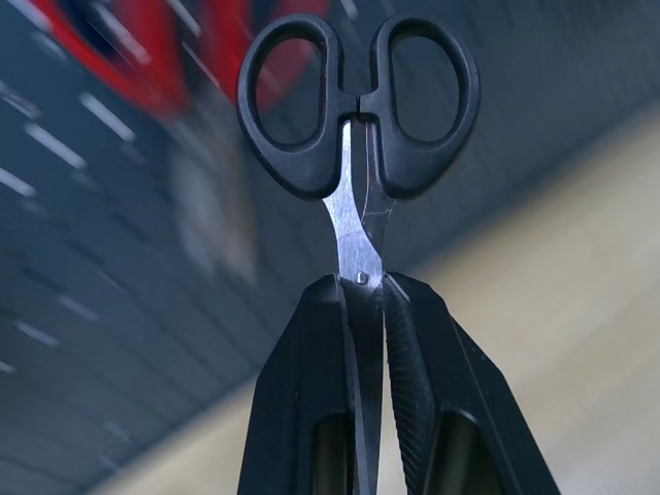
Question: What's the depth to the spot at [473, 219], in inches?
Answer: 12.2 in

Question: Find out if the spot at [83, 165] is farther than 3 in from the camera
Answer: yep

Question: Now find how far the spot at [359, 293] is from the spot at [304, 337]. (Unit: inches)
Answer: 1.1 in

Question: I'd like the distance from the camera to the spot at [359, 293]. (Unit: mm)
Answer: 97 mm

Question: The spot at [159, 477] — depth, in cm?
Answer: 29.3 cm

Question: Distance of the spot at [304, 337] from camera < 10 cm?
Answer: yep

